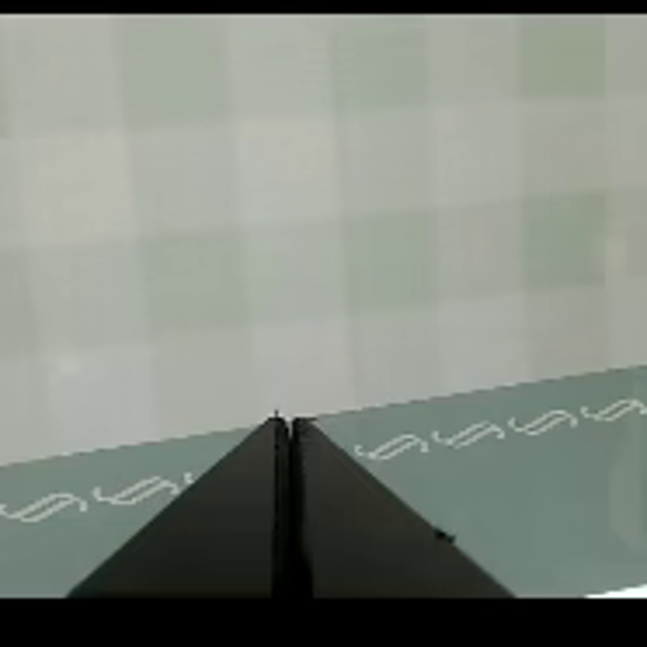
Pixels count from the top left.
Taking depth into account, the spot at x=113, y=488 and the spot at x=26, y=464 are 33 millimeters apart.
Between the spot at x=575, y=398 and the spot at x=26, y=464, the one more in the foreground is the spot at x=26, y=464.
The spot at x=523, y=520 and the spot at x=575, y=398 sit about 58 millimeters from each other.
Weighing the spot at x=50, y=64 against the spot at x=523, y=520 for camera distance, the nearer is the spot at x=50, y=64.
